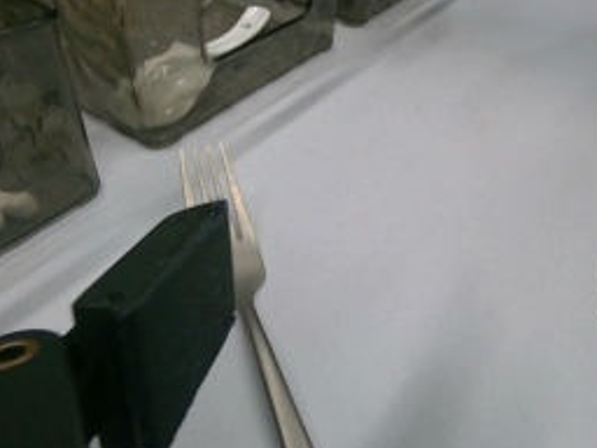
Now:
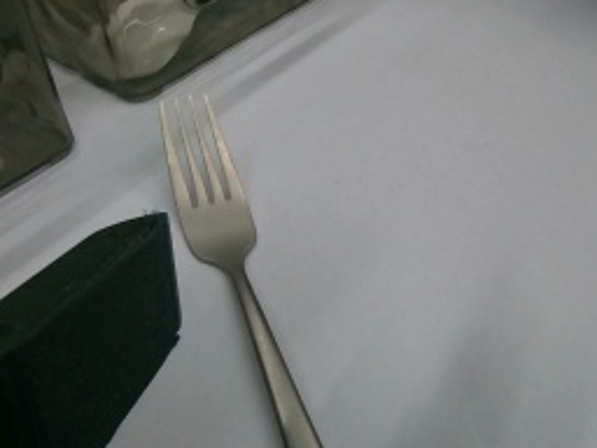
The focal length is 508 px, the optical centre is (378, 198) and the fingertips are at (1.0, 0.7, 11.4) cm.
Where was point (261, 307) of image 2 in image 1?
[268, 340]
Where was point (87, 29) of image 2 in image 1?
[115, 82]
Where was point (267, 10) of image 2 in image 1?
[278, 63]
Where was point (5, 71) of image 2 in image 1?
[45, 123]
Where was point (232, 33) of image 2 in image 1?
[245, 85]
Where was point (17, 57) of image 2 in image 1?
[55, 110]
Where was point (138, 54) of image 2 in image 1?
[160, 105]
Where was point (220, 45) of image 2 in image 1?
[234, 96]
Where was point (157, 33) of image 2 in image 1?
[177, 86]
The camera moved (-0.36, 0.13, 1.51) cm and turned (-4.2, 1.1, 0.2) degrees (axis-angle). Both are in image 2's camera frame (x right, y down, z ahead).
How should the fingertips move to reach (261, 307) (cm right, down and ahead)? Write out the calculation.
Match in image 1: (268, 340)
Lens distortion: small
Without the rotation = (268, 340) rotated by (4.2, -1.1, -0.2) degrees = (260, 301)
Parallax in y = 301 - 307 = -6 px, too small to triangulate
Depth by eye ~ 16.1 cm
Right of the camera = (x - centre x) * depth / focal length = (261 - 378) * 16.1 / 508 = -3.7 cm
Down from the camera = (y - centre y) * depth / focal length = (307 - 198) * 16.1 / 508 = 3.5 cm
Offset = (right, down, depth) - fingertips = (-3.7, 3.5, 16.1) - (1.0, 0.7, 11.4) = (-4.7, 2.8, 4.7) cm
Between the fingers? no
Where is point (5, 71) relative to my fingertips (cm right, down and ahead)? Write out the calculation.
Match in image 1: (45, 123)
Lens distortion: small
Without the rotation = (45, 123) rotated by (4.2, -1.1, -0.2) degrees = (26, 84)
Parallax in x = 26 - 5 = 21 px
Pixels from centre = 26 - 378 = -352 px
Depth = (focal length * move right - pixels from centre * move ahead) / parallax = (508 * (-0.36) - (-352) * 1.51) / 21 = (-182.88 - (-531.52)) / 21 = 348.64 / 21 = 16.6 cm
Right of the camera = (x - centre x) * depth / focal length = (5 - 378) * 16.6 / 508 = -12.2 cm
Down from the camera = (y - centre y) * depth / focal length = (71 - 198) * 16.6 / 508 = -4.2 cm
Offset = (right, down, depth) - fingertips = (-12.2, -4.2, 16.6) - (1.0, 0.7, 11.4) = (-13.2, -4.9, 5.2) cm
Between the fingers? no
